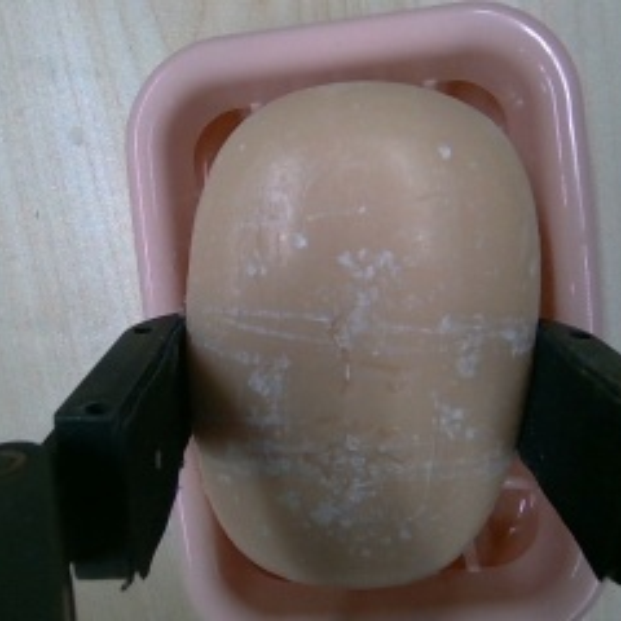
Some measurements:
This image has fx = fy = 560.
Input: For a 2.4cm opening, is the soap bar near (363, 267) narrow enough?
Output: Nope.
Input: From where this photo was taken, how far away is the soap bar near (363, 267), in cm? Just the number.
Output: 7.6
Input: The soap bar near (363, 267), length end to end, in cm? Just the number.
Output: 7.5
